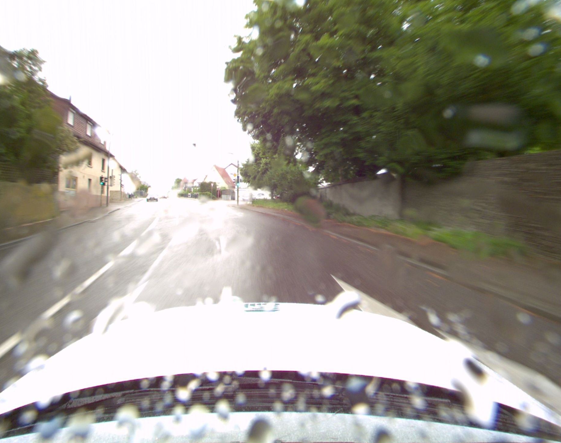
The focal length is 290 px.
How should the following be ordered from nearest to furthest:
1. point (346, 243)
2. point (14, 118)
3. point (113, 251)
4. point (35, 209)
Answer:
point (113, 251) → point (346, 243) → point (14, 118) → point (35, 209)

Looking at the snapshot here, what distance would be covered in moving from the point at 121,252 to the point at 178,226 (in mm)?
5383

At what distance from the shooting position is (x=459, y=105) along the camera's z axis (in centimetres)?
867

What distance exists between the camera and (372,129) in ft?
34.6

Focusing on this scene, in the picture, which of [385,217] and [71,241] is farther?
[385,217]

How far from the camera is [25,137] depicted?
41.8 feet

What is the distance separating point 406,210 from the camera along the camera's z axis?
1245 centimetres

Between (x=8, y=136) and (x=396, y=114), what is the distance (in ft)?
48.2

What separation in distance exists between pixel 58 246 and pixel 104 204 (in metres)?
24.4

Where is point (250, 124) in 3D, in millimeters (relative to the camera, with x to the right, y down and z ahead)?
(-1558, -4798, 14241)

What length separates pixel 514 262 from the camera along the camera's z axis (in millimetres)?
6316

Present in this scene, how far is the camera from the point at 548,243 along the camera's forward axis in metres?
6.83

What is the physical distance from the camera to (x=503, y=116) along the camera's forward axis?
8.41 meters

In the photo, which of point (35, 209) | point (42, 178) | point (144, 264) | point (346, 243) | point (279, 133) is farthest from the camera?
point (279, 133)

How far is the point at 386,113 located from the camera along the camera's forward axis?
9676mm

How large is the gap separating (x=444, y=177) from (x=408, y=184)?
7.44 ft

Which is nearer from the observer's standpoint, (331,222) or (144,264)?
(144,264)

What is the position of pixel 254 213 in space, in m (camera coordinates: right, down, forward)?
(-1.91, -0.63, 20.66)

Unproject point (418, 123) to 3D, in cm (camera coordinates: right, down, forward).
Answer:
(405, -291, 893)

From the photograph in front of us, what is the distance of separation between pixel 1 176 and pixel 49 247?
6435 millimetres

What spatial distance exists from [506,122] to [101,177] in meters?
30.9

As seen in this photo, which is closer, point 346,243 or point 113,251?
point 113,251

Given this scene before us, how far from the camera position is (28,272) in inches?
219
